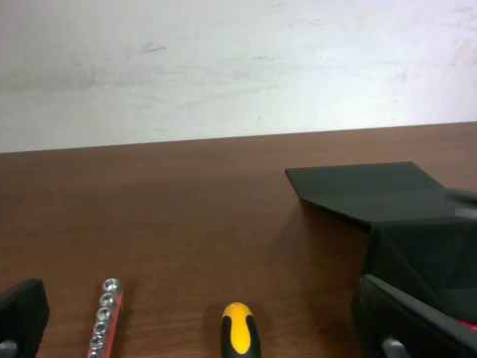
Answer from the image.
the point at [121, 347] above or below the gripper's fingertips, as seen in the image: below
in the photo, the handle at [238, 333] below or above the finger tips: below
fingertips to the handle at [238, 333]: right by 0.028 m, then down by 0.131 m, then forward by 0.090 m
